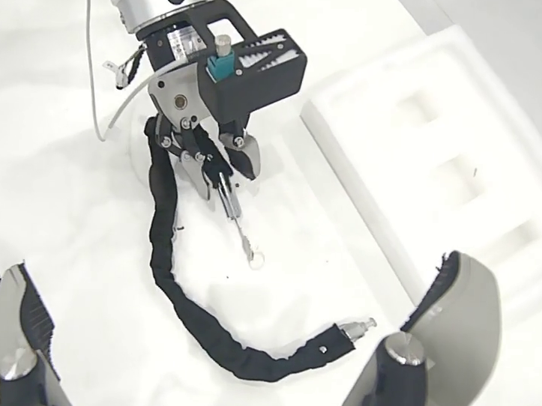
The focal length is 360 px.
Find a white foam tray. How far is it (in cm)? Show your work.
Pixel: (426, 139)
Endpoints: (379, 59), (535, 310)
Size in the image = sqrt((535 - 379)**2 + (310 - 59)**2) = 296 px
True size ~ 31.7 cm
Distance = focal length * true size / size in the image = 360 * 31.7 / 296 = 38.6 cm
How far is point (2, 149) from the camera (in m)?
0.437
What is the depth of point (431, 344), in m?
0.079
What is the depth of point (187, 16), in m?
0.264
